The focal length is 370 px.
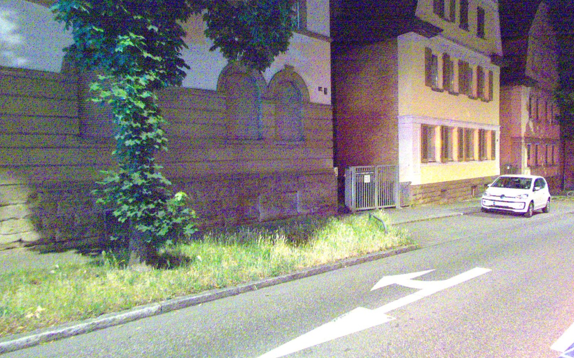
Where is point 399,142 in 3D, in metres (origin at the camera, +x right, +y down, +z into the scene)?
(4.57, -1.45, 15.27)

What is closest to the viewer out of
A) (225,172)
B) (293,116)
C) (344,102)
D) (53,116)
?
(53,116)

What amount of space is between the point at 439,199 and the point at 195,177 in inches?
462

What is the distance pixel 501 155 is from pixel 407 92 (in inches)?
528

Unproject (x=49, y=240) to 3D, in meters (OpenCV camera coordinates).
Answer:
(-4.22, 1.06, 6.48)

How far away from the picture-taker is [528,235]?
364 inches

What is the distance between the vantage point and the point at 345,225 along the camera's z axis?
832 cm

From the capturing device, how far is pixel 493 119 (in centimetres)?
2009

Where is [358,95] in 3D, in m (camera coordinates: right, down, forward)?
(3.18, -3.61, 16.60)

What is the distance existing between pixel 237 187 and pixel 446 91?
11.7 meters

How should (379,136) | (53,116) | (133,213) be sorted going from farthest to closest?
(379,136) > (53,116) > (133,213)

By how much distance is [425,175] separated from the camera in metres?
15.5

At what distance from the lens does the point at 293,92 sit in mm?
10601

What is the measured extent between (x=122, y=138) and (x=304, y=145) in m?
6.52

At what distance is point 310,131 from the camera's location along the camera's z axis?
1085cm

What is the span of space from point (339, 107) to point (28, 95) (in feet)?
43.7

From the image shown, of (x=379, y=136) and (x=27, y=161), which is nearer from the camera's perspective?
(x=27, y=161)

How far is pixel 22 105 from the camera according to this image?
20.1 ft

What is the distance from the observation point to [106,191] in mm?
4787

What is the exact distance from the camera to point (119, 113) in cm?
452

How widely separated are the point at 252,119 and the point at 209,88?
152cm

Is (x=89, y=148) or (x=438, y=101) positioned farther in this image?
(x=438, y=101)
